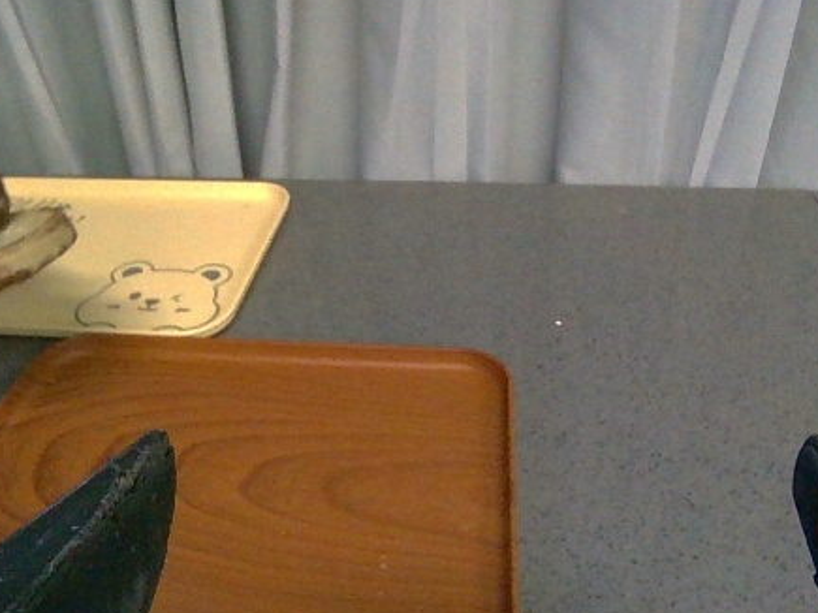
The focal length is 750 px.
Am I supposed to move up or down in my camera frame to point at the wooden tray seen at (345, 559)? Return JSON. -> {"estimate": "down"}
The wooden tray seen at (345, 559): still ahead of the fingertips after they advance 0.07 m in the direction they face? Return JSON. -> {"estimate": true}
side-to-side offset of the wooden tray seen at (345, 559) from fingertips
Use meters. Return JSON. Positive means left. -> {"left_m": 0.047}
